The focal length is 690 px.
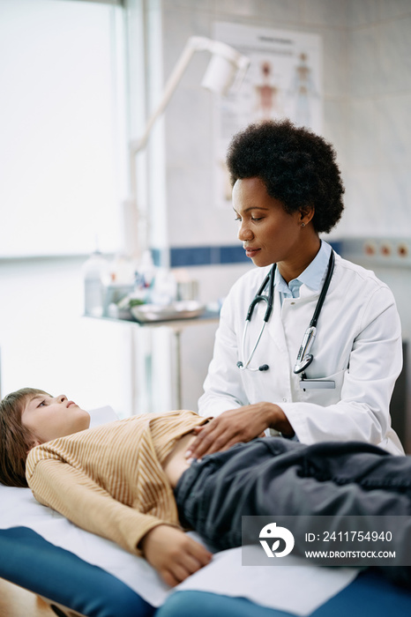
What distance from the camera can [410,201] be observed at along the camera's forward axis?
3797mm

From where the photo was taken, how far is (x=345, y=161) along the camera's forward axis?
165 inches

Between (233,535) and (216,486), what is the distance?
10 cm

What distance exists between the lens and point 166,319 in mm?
2938

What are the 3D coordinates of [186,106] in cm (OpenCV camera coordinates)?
(-10, -105, 358)

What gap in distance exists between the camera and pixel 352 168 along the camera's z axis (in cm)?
417

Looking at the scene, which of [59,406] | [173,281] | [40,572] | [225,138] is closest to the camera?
[40,572]

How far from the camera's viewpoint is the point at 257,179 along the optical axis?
1847 mm

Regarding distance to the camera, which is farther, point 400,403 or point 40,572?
point 400,403

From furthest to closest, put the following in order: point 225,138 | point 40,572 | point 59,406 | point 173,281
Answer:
point 225,138 → point 173,281 → point 59,406 → point 40,572

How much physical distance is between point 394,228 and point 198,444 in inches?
107

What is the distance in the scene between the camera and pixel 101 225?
12.0 feet

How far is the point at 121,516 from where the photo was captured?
4.52ft

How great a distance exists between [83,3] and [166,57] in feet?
1.64

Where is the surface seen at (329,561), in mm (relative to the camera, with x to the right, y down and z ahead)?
(226, 461, 1257)

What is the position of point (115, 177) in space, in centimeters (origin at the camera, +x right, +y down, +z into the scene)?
(-48, -70, 369)

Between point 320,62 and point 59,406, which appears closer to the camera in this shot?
point 59,406

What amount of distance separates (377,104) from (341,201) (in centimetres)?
219

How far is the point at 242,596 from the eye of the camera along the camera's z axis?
3.89ft

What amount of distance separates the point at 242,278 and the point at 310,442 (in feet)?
2.17

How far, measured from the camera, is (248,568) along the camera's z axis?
1272mm

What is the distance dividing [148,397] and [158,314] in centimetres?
97

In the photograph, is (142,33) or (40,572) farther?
(142,33)
